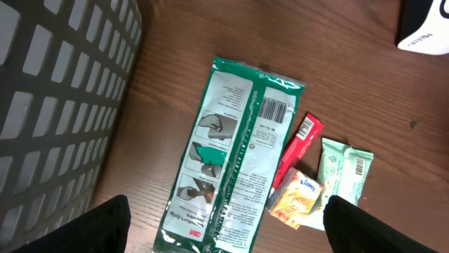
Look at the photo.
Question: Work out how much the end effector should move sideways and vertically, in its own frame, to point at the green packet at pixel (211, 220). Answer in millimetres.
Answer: Left 20 mm and down 186 mm

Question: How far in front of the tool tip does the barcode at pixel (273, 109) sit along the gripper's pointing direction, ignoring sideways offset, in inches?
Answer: 9.3 in

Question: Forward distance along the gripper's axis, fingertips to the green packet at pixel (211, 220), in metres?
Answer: 0.158 m

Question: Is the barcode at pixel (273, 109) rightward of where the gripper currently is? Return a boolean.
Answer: True

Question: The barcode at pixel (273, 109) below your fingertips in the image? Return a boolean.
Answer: False

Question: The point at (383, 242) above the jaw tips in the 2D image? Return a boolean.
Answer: False

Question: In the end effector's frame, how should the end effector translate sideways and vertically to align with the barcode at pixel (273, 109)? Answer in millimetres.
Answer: Right 69 mm and down 50 mm

